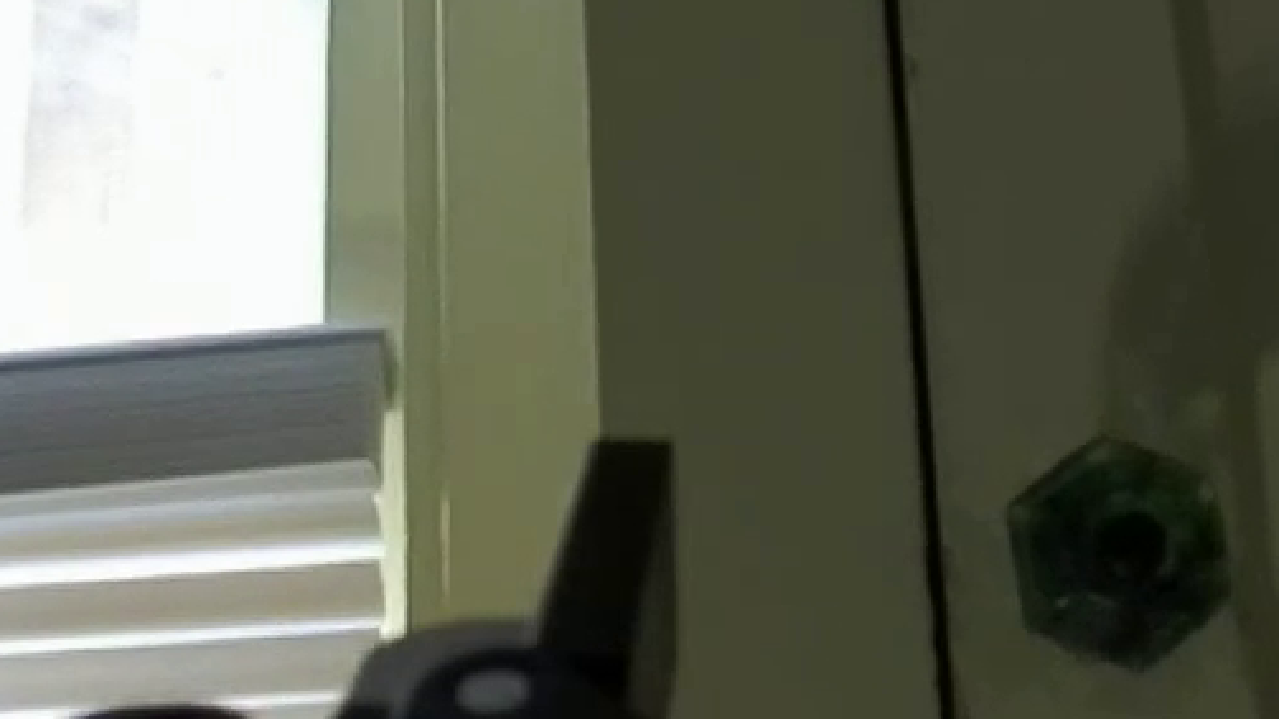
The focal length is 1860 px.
Looking at the picture, what's the actual width of the knob (cm)? Return JSON.
Answer:
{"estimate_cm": 2.7}
